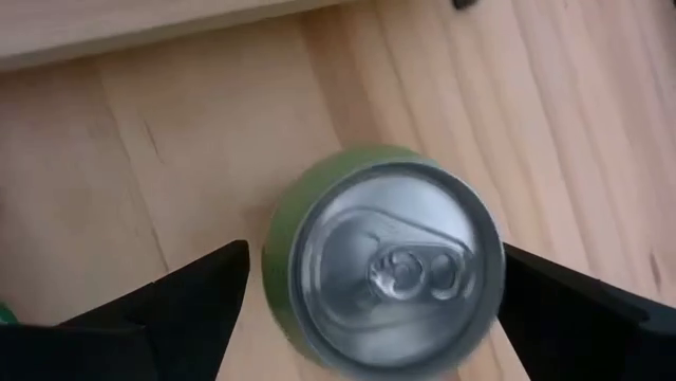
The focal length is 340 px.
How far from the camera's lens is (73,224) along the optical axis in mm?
180

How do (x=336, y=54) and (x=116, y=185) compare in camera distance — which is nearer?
(x=116, y=185)

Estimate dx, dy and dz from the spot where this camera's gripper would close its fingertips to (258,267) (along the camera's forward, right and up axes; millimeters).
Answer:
(87, -55, -24)

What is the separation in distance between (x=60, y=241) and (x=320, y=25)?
0.19m

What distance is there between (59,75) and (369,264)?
7.79 inches

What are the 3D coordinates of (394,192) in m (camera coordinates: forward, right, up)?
(0.092, 0.016, 0.000)

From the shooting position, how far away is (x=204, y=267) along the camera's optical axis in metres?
0.08

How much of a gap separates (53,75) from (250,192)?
120 mm

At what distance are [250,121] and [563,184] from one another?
0.692 ft

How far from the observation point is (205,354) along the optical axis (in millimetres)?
79

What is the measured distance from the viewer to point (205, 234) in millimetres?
192

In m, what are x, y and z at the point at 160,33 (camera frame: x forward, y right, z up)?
(0.157, -0.081, 0.074)

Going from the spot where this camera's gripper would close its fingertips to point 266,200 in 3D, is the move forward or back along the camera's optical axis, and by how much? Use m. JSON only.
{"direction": "forward", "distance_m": 0.089}

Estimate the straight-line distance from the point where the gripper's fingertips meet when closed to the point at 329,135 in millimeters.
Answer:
111

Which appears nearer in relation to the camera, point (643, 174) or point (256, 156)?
point (256, 156)

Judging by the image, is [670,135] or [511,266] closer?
[511,266]

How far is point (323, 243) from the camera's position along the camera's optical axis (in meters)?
0.09

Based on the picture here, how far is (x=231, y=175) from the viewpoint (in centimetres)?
19.5

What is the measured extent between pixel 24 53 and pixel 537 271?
20.5cm

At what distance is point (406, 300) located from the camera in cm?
9.0

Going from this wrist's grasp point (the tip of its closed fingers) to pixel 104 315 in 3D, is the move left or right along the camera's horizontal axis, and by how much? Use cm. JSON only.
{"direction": "left", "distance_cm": 5.2}

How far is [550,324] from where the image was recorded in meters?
0.08

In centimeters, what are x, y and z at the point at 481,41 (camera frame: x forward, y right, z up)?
(22.5, 9.6, 10.0)

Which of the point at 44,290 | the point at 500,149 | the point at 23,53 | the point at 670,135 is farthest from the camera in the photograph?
the point at 670,135

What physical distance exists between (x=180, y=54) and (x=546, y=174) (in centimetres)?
24.3

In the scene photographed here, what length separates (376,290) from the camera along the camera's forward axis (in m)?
0.09

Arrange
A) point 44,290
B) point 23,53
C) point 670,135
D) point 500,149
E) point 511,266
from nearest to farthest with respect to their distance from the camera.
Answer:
point 511,266, point 23,53, point 44,290, point 500,149, point 670,135
